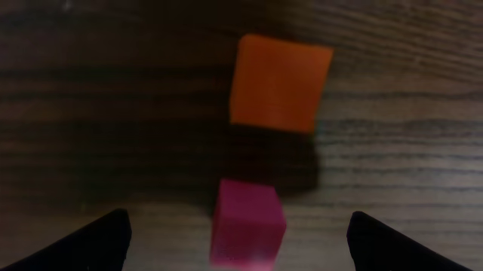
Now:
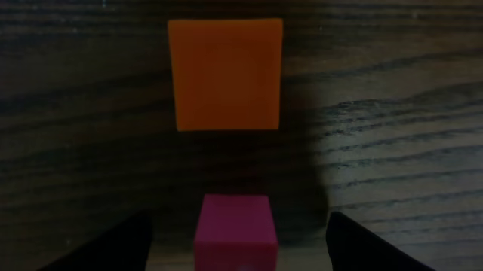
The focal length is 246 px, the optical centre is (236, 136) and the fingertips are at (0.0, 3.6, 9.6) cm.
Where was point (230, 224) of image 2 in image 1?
[247, 206]
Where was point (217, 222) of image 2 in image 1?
[236, 203]
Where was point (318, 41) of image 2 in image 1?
[339, 67]
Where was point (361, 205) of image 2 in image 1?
[348, 204]
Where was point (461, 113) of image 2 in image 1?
[436, 141]
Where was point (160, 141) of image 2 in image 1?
[191, 127]
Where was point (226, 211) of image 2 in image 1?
[241, 195]
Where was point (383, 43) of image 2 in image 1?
[389, 77]
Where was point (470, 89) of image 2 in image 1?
[445, 124]
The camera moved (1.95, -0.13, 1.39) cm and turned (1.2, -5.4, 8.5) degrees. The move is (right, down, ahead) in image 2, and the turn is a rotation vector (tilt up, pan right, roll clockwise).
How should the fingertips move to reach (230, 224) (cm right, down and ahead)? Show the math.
In image 1: (247, 206)
Lens distortion: small
Without the rotation = (247, 206) rotated by (-1.2, 5.4, -8.5) degrees = (281, 208)
Parallax in x = 281 − 230 = 51 px
Pixels from centre = 281 − 236 = 45 px
Depth = (focal length × move right − pixels from centre × move ahead) / parallax = (246 × 1.95 − 45 × 1.39) / 51 = (479.7 − 62.55) / 51 = 417.15 / 51 = 8.2 cm
Right of the camera = (x − centre x) × depth / focal length = (230 − 236) × 8.2 / 246 = -0.2 cm
Down from the camera = (y − centre y) × depth / focal length = (224 − 136) × 8.2 / 246 = 2.9 cm
From the fingertips = (right, down, depth) − fingertips = (-0.2, 2.9, 8.2) − (0.0, 3.6, 9.6) = (-0.2, -0.7, -1.4) cm
Between the fingers? maybe
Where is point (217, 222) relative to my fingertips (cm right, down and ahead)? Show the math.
In image 1: (236, 203)
Lens distortion: small
Without the rotation = (236, 203) rotated by (-1.2, 5.4, -8.5) degrees = (270, 207)
Parallax in x = 270 − 217 = 53 px
Pixels from centre = 270 − 236 = 34 px
Depth = (focal length × move right − pixels from centre × move ahead) / parallax = (246 × 1.95 − 34 × 1.39) / 53 = (479.7 − 47.26) / 53 = 432.44 / 53 = 8.2 cm
Right of the camera = (x − centre x) × depth / focal length = (217 − 236) × 8.2 / 246 = -0.6 cm
Down from the camera = (y − centre y) × depth / focal length = (222 − 136) × 8.2 / 246 = 2.9 cm
From the fingertips = (right, down, depth) − fingertips = (-0.6, 2.9, 8.2) − (0.0, 3.6, 9.6) = (-0.6, -0.7, -1.4) cm
Between the fingers? maybe
